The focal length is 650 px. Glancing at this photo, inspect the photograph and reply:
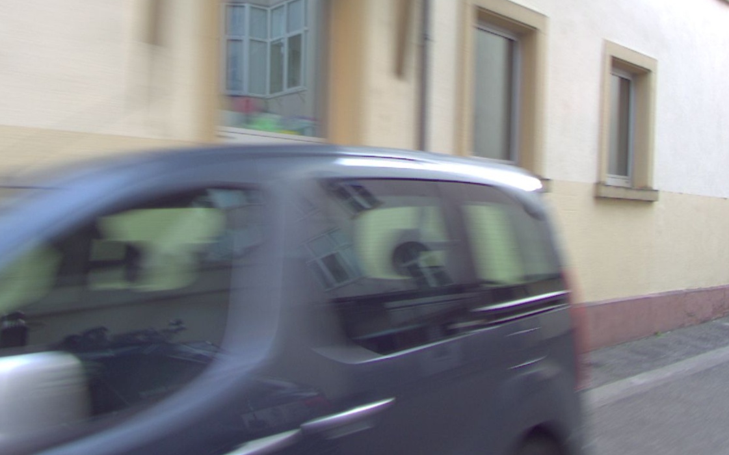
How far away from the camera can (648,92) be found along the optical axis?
28.1ft

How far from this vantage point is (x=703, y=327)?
929 cm

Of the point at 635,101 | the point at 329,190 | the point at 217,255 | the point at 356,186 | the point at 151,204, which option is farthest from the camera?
the point at 635,101

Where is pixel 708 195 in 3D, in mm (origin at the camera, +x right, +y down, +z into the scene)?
(4909, -443, 9875)

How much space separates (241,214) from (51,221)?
51 cm

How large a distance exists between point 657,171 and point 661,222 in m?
0.66

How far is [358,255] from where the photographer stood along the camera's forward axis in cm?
270

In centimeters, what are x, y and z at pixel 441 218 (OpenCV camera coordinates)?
(26, -3, 230)

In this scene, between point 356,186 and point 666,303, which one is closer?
point 356,186

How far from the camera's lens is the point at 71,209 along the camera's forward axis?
4.61 ft

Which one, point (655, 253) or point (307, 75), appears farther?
point (655, 253)

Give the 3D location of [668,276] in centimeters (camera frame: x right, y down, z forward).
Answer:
(397, 62, 903)

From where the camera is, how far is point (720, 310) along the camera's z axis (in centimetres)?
1028

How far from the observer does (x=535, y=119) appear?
670 cm

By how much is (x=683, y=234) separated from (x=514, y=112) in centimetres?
390

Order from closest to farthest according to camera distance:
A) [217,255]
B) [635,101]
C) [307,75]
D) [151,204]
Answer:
[151,204] → [217,255] → [307,75] → [635,101]

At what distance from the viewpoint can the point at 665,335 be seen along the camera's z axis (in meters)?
8.53

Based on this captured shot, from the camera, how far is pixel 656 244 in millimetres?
8739

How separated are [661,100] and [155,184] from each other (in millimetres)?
8517

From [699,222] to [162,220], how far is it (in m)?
9.66

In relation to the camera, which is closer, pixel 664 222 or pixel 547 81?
pixel 547 81

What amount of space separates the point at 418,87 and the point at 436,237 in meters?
3.42

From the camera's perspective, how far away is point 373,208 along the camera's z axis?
86.5 inches
